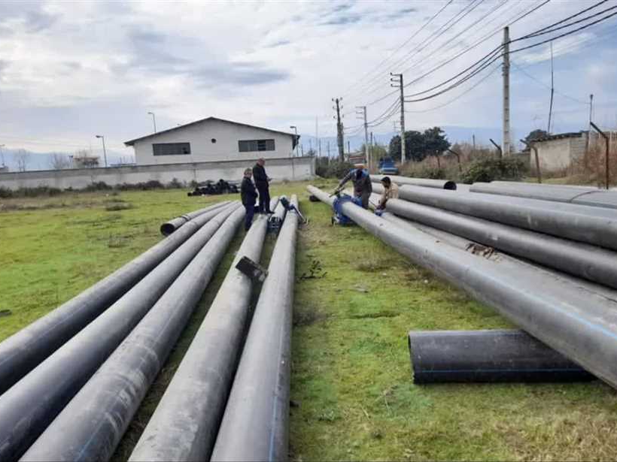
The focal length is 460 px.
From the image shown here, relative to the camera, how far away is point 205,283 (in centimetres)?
496

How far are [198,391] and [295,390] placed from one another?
0.78 meters

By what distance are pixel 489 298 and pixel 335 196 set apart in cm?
712

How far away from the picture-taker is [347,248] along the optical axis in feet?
23.4

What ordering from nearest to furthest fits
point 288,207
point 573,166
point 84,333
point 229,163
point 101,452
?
point 101,452, point 84,333, point 288,207, point 573,166, point 229,163

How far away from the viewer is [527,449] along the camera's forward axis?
7.36 feet

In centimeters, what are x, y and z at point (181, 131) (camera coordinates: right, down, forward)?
(-929, -728, 3358)

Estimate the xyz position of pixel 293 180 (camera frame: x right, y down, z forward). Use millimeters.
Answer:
(-934, -3063, 27720)

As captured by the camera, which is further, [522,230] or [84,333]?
[522,230]

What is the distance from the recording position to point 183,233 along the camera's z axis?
7.66 m

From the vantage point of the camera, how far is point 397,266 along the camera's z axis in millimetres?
5851

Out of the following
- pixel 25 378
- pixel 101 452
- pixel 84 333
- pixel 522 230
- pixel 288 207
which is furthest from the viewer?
pixel 288 207

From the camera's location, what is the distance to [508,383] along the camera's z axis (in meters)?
2.86

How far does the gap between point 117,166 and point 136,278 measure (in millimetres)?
25337

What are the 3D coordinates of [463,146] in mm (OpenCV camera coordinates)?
(8593, -4660, 25093)

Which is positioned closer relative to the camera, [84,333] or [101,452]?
[101,452]

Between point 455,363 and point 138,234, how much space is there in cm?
831

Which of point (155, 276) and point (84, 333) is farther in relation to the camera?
point (155, 276)

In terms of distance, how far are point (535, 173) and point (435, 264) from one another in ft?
46.8

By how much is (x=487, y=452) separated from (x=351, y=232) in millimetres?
6300

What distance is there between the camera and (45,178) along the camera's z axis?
26.7 m

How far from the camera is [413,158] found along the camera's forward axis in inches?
1490

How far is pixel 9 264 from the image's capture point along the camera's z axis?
7.73m
